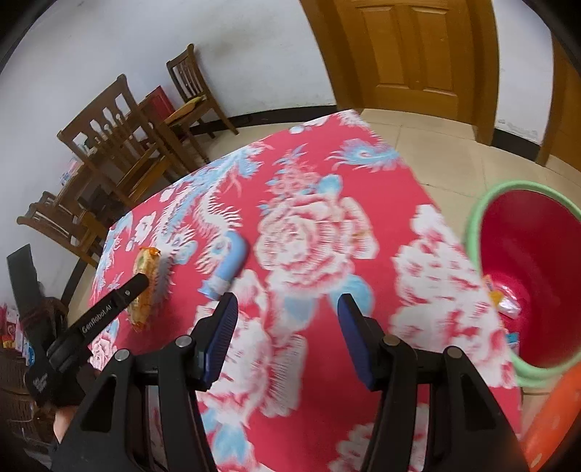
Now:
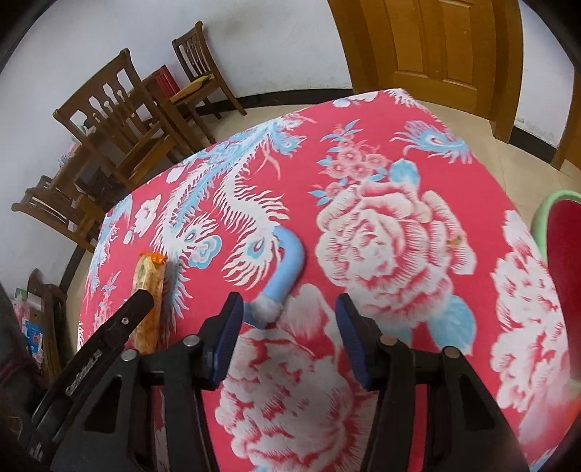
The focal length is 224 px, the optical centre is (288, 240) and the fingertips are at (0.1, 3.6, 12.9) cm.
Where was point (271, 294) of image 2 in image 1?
[221, 274]
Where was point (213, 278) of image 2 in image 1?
[189, 270]
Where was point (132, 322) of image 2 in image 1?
[132, 294]
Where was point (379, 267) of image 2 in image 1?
[296, 255]
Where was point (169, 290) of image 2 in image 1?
[159, 281]
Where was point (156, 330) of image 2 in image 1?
[149, 306]
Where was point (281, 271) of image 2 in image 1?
[230, 261]
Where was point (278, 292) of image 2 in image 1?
[227, 274]
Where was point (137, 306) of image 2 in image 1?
[136, 286]
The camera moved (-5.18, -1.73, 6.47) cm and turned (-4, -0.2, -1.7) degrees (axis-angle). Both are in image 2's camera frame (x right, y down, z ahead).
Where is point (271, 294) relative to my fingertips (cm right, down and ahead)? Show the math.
In image 1: (221, 274)
Lens distortion: too large to triangulate
Estimated depth ~ 13.4 cm
Right of the camera = (x - centre x) * depth / focal length = (271 - 288) * 13.4 / 224 = -1.0 cm
Down from the camera = (y - centre y) * depth / focal length = (294 - 240) * 13.4 / 224 = 3.2 cm
Offset = (right, down, depth) - fingertips = (-1.0, 3.2, 13.4) - (0.1, 3.6, 12.9) = (-1.1, -0.4, 0.5) cm
Between the fingers? maybe
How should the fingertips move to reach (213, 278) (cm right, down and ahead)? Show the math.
In image 1: (189, 270)
Lens distortion: small
Corrected for the turn = (189, 270) rotated by (4, 0.2, 1.7) degrees = (190, 251)
Shift in y = 251 - 278 = -27 px
Pixels from centre = 251 - 240 = 11 px
Depth = (focal length * move down - pixels from centre * move ahead) / shift = (224 * (-1.73) - 11 * 6.47) / (-27) = (-387.52 - 71.17) / (-27) = -458.69 / (-27) = 17.0 cm
Right of the camera ~ -6.0 cm
Down from the camera ~ 3.0 cm
Offset = (right, down, depth) - fingertips = (-6.0, 3.0, 17.0) - (0.1, 3.6, 12.9) = (-6.1, -0.6, 4.1) cm
Between the fingers? no
